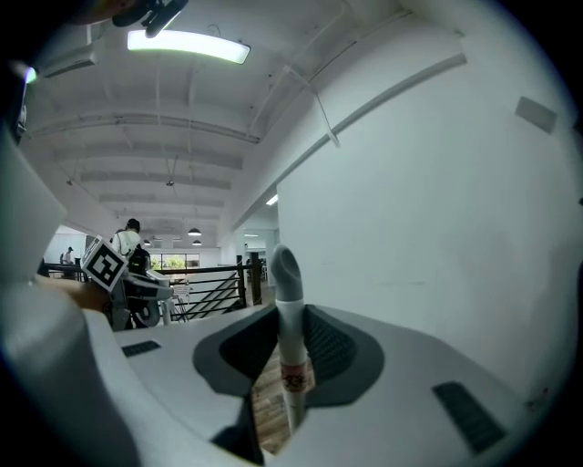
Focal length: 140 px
<question>When you look at this picture and think about how far things are from the camera, which would you say is nearer, point (353, 288) or point (191, 259)?</question>
<answer>Point (353, 288).</answer>
<question>When you look at this picture and think about how far things are from the camera, which would you say is nearer, point (194, 172) or point (301, 248)?</question>
<answer>Point (301, 248).</answer>
<question>When you look at this picture and think about how far things are from the camera, which would you say is nearer, point (249, 203) or point (294, 132)?</question>
<answer>Point (294, 132).</answer>
<question>So how far away from us is point (278, 192) in this picture?</question>
<answer>1.82m.</answer>
